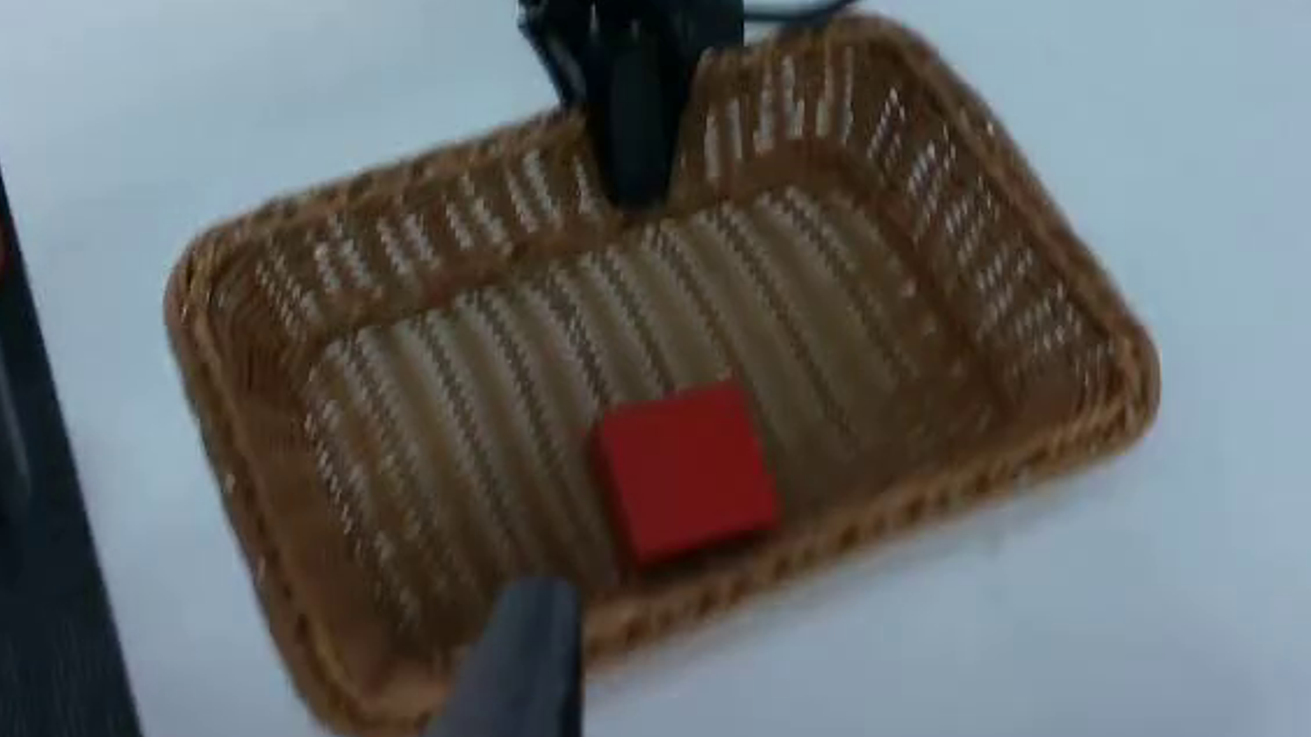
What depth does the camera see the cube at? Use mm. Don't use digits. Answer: five hundred twenty-eight millimetres
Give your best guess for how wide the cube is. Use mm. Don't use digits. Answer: sixty-three millimetres
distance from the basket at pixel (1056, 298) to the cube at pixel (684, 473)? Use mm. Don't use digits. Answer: one hundred sixty-six millimetres
